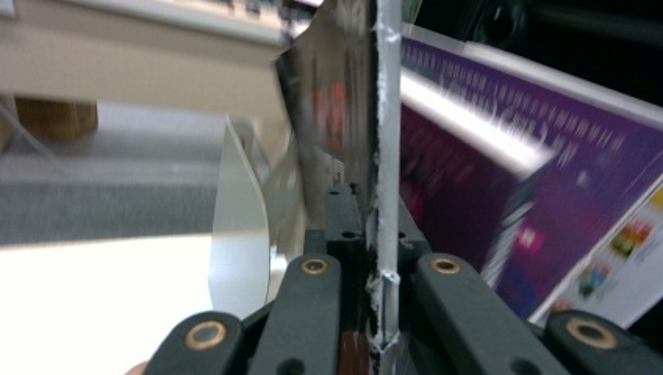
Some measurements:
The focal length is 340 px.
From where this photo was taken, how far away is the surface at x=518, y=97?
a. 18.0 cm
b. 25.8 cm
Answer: a
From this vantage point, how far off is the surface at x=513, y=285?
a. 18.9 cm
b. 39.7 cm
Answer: a
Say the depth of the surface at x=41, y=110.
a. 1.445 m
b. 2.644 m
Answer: a
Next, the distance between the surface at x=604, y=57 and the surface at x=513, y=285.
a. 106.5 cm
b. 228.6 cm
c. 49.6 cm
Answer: a
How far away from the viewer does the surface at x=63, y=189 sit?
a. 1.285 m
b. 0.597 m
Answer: a
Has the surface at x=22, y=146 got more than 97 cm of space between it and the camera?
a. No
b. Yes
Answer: b
